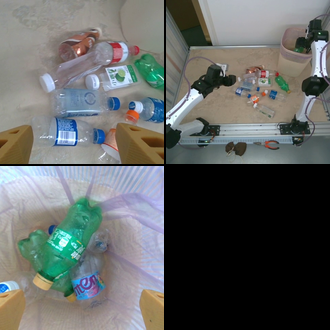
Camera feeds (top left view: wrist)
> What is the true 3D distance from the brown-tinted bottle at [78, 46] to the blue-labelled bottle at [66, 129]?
18.5 centimetres
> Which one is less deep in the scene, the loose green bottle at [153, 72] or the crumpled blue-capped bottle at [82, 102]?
the crumpled blue-capped bottle
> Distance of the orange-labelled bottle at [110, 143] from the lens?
28.1 centimetres
